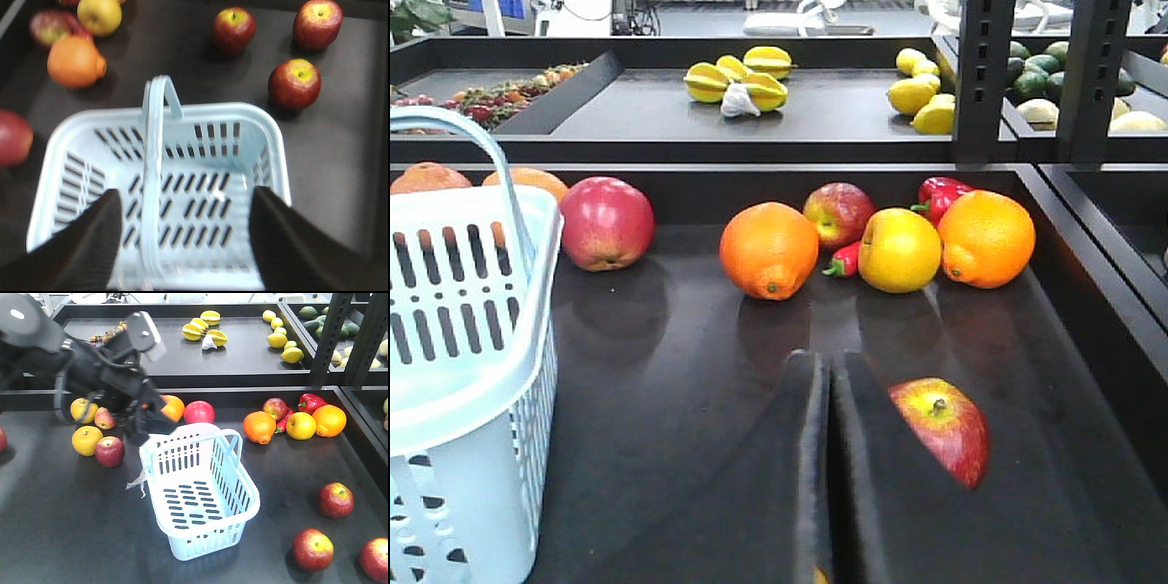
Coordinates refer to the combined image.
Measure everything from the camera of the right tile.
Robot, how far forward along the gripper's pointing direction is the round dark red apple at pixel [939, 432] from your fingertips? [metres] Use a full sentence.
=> The round dark red apple at pixel [939, 432] lies ahead of the gripper tips, along the gripper axis, by 0.226 m.
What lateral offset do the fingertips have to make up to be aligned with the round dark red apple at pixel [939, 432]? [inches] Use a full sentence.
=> The arm's lateral step to align the jaws with the round dark red apple at pixel [939, 432] is 2.5 in right.
